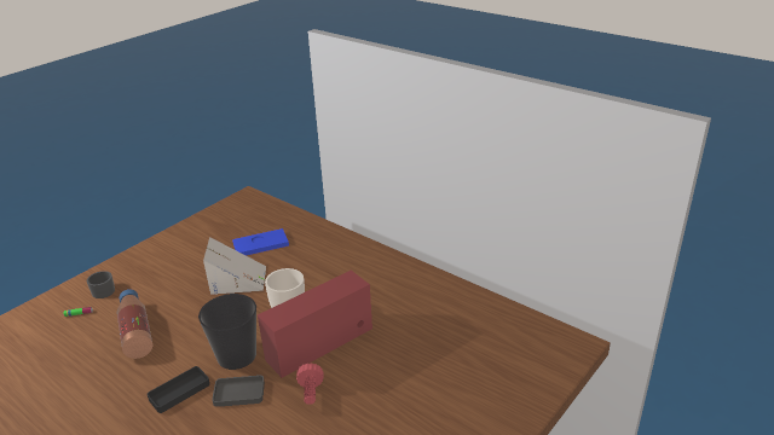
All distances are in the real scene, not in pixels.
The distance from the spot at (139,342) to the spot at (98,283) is 23 centimeters.
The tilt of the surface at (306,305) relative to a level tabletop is 0 deg.
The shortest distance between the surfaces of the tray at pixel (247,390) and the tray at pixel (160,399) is 1 centimeter.
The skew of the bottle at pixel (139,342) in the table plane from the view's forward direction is 22 deg.
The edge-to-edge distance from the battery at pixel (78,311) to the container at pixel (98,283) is 3 centimeters.
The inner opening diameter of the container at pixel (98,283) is 4 centimeters.
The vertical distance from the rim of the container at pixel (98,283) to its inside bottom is 3 centimeters.
